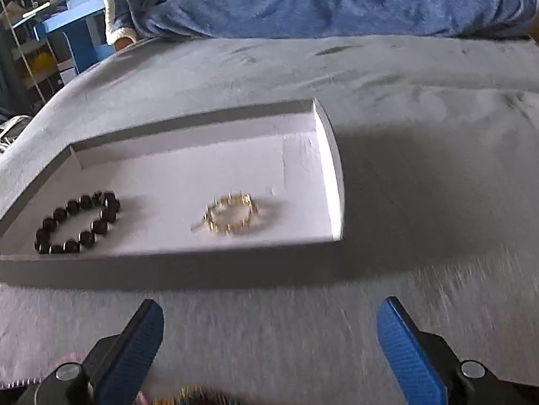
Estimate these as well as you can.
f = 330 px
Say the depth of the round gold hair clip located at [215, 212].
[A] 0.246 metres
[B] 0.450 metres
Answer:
A
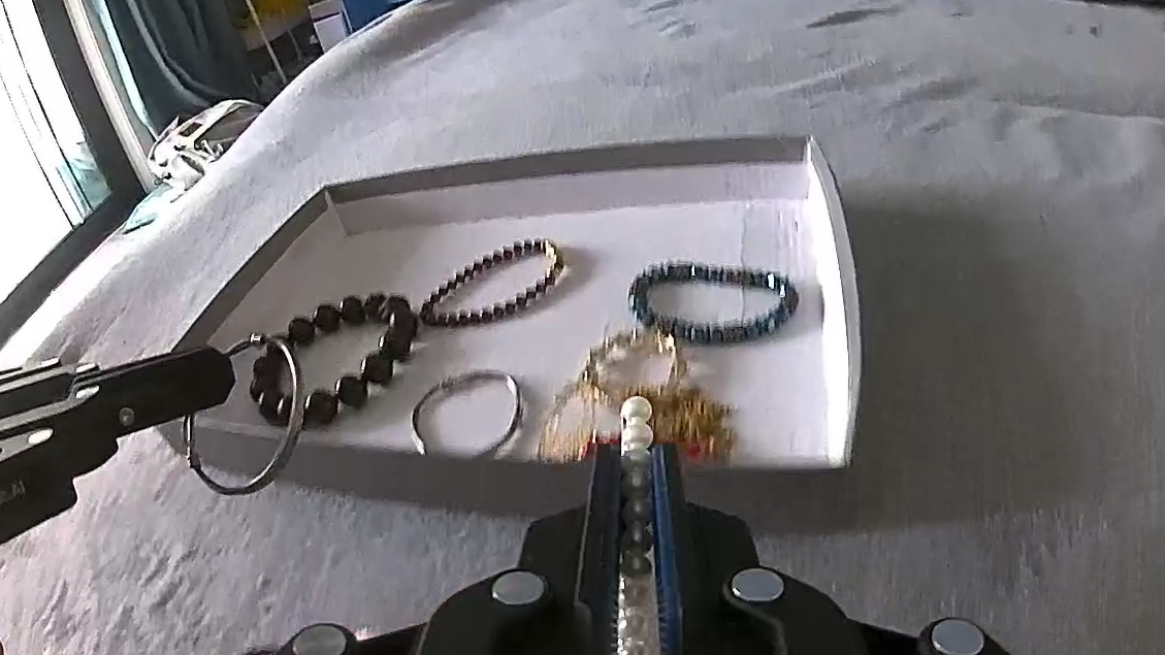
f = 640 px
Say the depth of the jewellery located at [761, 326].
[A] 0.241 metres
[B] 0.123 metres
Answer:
A
